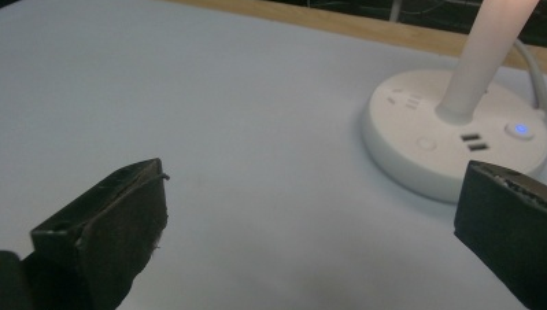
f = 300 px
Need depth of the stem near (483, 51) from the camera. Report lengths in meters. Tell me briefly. The range from the camera to the stem near (483, 51) is 0.161 meters.
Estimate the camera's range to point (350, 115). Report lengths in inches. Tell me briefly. From the viewpoint of this photo, point (350, 115) is 9.9 inches away.
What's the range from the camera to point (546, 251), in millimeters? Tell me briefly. Point (546, 251) lies at roughly 62 millimeters from the camera.
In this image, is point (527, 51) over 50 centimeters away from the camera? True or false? false
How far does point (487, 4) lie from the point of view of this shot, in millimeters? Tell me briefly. From the viewpoint of this photo, point (487, 4) is 149 millimeters away.
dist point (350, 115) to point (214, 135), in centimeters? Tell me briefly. Measured in 3D, the distance from point (350, 115) to point (214, 135) is 11.5 centimeters.
